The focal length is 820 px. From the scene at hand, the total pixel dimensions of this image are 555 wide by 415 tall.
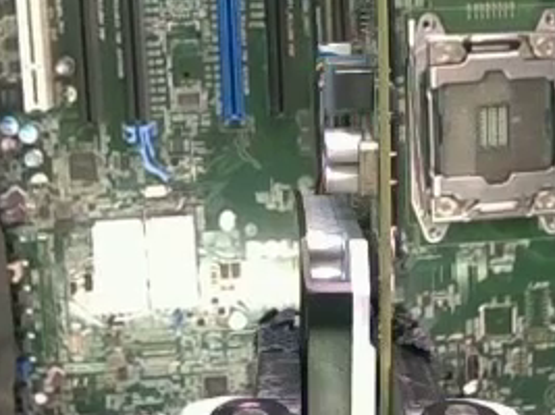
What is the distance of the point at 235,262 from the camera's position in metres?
0.374

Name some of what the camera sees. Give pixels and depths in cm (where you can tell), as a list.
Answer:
- motherboard (161, 154): 36.1 cm
- CPU socket (487, 125): 36.2 cm
- gpu (379, 218)

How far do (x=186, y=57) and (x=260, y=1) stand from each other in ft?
0.133

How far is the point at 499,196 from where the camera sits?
369mm

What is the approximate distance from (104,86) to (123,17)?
0.031 m

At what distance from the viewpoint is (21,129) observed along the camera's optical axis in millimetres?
348

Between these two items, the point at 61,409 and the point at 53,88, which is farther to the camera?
the point at 61,409

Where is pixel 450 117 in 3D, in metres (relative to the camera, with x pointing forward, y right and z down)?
(0.360, 0.077, -0.040)

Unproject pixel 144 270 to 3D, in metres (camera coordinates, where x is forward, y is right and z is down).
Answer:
(0.368, -0.058, 0.027)

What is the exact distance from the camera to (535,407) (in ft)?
1.314

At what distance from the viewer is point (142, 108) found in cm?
34.9

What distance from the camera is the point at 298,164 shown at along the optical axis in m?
0.365

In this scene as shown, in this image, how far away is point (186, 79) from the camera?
353mm

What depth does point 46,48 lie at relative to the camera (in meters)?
0.342

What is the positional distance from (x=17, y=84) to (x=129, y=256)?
0.089 metres

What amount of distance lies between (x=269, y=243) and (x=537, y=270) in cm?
12.6
